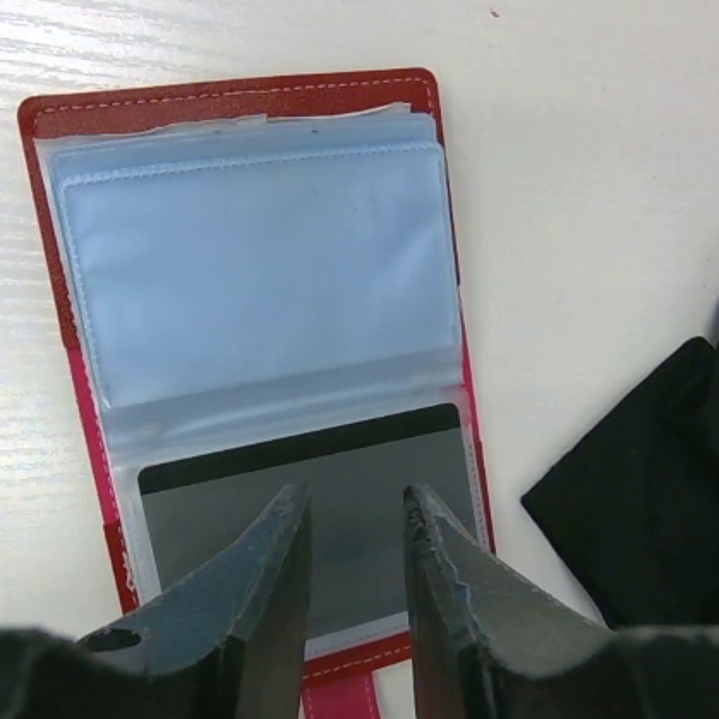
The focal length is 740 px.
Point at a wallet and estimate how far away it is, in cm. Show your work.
Location: (242, 196)
Edge pixels: (77, 400), (467, 353)
Apparent span = sqrt((467 - 77)**2 + (400 - 353)**2) = 393 px
Physical span ~ 10.1 cm
Distance from the camera = focal length * physical span / apparent span = 740 * 10.1 / 393 = 19.0 cm
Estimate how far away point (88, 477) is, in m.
0.184
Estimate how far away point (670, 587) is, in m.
0.226
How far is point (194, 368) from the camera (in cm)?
18.0
